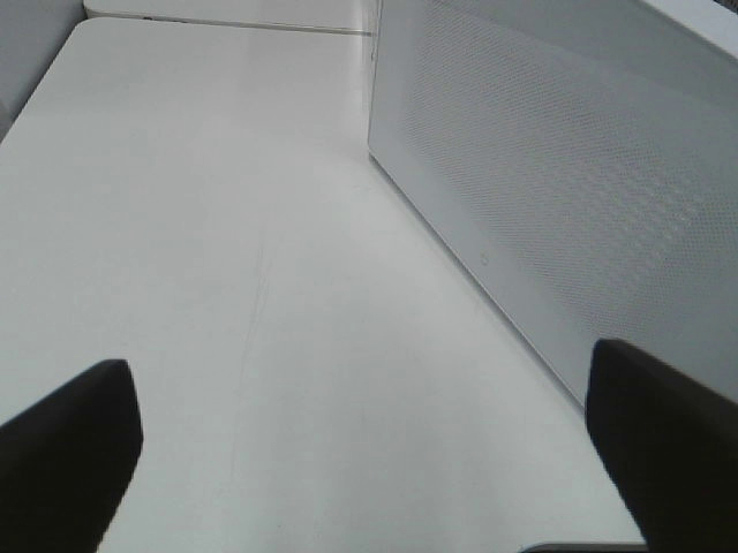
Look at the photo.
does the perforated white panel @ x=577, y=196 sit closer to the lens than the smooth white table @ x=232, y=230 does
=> yep
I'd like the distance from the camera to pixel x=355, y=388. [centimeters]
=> approximately 39.4cm
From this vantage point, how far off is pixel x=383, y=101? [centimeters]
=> approximately 48.8cm
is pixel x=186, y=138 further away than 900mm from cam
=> nope
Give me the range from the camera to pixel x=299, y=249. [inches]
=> approximately 18.6in
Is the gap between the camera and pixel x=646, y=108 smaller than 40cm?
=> yep
